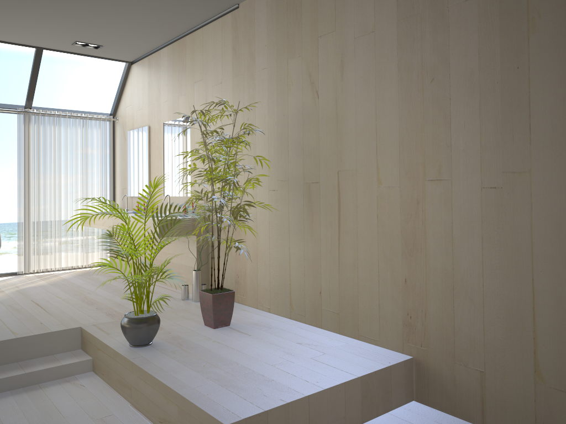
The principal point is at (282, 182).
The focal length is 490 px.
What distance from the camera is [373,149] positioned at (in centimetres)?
325

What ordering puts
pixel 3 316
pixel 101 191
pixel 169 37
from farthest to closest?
pixel 101 191 > pixel 169 37 > pixel 3 316

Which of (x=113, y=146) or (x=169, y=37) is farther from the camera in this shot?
(x=113, y=146)

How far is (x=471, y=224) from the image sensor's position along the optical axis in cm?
270

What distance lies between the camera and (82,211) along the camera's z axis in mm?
6552

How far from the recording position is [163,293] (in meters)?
4.97

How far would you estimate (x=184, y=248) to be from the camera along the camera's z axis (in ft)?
16.5

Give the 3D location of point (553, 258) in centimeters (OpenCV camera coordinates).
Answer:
(131, 37, 237)

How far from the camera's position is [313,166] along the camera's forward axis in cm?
371

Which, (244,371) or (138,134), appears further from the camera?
(138,134)

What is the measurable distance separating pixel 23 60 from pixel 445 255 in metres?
16.0

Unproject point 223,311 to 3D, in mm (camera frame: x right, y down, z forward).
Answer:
(-451, 967, 3680)

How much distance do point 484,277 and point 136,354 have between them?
7.05 ft

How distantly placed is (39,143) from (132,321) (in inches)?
157

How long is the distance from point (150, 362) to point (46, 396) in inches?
30.3

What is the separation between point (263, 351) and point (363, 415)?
0.74m

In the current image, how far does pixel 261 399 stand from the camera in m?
2.41

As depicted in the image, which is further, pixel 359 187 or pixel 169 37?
pixel 169 37

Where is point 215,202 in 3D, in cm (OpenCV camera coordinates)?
(-52, 15, 373)

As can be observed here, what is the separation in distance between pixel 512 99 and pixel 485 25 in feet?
1.46

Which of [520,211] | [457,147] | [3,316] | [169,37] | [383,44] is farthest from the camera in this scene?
[169,37]

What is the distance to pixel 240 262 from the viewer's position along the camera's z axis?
4.48 m

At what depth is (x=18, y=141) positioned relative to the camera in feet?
20.1
